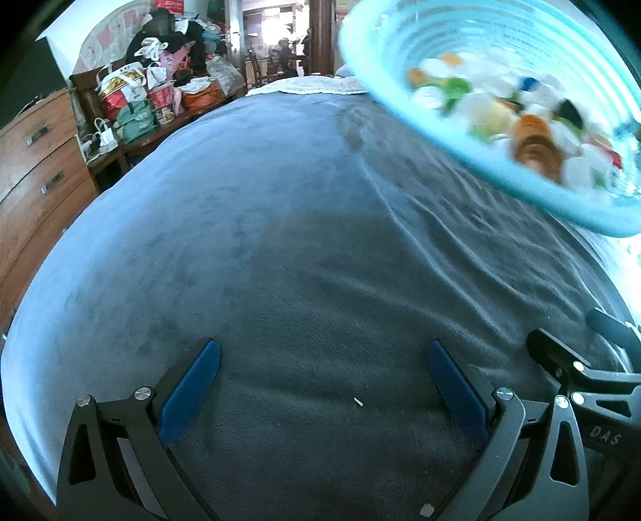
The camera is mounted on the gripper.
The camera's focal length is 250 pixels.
Prompt: What is the depth value of the spot at (383,183)? A rough figure will do.
Response: 23 centimeters.

Prompt: How much extra distance from the camera does the white cloth located at (308,84) have compared with the grey-blue blanket located at (280,240)? A rough figure will do.
Response: Around 56 centimeters, I think.

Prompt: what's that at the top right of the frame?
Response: It's a light blue plastic basket with bottle caps or similar small pieces in it.

Prompt: Depth check: which is nearer the camera, the spot at (490,239) or the small pale scrap located at (357,401)?
Response: the small pale scrap located at (357,401)

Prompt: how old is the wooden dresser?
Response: can't tell from a photo

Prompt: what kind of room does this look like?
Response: a bedroom

Prompt: depth from camera for the spot at (214,457)
A rough figure will do.
Response: 7 centimeters.

